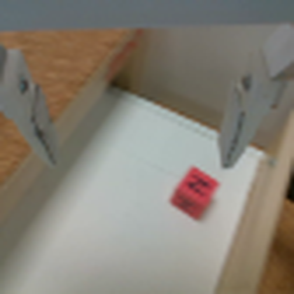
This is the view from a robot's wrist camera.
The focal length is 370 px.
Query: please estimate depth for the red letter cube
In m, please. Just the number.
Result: 0.374
